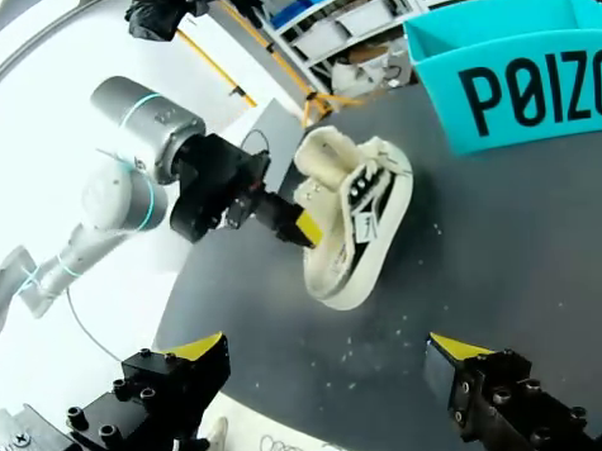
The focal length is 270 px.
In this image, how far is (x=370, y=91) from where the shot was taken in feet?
6.994

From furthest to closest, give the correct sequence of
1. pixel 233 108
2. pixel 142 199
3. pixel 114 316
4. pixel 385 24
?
1. pixel 233 108
2. pixel 385 24
3. pixel 114 316
4. pixel 142 199

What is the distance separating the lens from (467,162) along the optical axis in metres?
0.314

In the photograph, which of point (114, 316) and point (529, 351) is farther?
point (114, 316)

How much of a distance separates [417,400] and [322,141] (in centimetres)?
31.3

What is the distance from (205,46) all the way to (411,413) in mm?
2540

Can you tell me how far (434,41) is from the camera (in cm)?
40.5

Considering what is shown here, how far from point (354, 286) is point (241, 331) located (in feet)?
0.771

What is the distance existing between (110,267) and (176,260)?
446 millimetres

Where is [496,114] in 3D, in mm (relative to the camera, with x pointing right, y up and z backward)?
(240, 148, -252)

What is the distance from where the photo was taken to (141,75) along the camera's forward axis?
4.751ft

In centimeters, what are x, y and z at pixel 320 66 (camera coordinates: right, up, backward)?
(14.9, 160.1, -235.4)

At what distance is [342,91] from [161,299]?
2350 mm

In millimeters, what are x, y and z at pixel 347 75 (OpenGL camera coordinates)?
(408, 1444, -2253)

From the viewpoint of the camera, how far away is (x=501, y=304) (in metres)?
0.195

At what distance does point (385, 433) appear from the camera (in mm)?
194

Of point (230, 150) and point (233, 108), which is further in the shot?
point (233, 108)

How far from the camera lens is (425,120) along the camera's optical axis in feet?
1.386

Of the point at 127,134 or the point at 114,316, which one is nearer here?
the point at 127,134

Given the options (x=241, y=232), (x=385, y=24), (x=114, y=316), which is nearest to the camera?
(x=241, y=232)

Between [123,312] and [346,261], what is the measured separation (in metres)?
1.529

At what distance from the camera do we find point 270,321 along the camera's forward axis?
39.2 cm

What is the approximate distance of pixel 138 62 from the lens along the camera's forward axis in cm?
142.2
